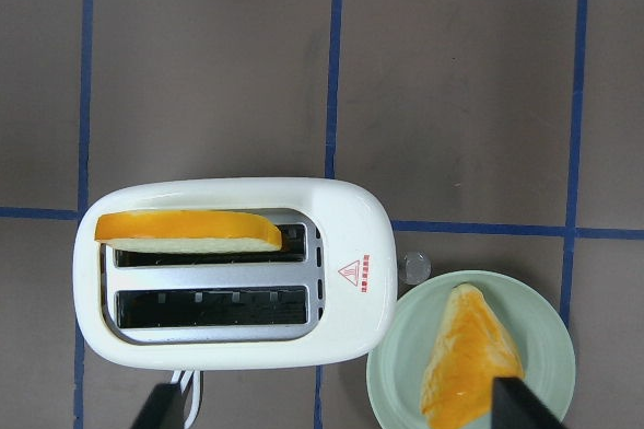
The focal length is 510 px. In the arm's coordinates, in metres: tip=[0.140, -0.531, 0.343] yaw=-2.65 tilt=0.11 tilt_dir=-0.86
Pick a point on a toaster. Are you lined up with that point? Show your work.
Toaster: pixel (312, 302)
Going straight down, the gripper lands at: (321, 294)
Offset right in the picture ≈ -0.007 m
Offset up in the picture ≈ -0.005 m
Picture right, in the arm's axes = (cos(yaw), sin(yaw)) = (cos(-2.65), sin(-2.65)) = (-0.882, -0.472)
Picture up, in the arm's axes = (-sin(yaw), cos(yaw)) = (0.472, -0.882)
Move = offset right × picture right + offset up × picture up = -0.007 × (-0.882, -0.472) + (-0.005) × (0.472, -0.882) = (0.004, 0.008) m
Goal = tip + move = (0.140, -0.531) + (0.004, 0.008) = (0.144, -0.523) m
Length of the move = √(0.004² + 0.008²) = 0.009 m
Lined up (within 0.02 m)? 0.009 < 0.02, so yes
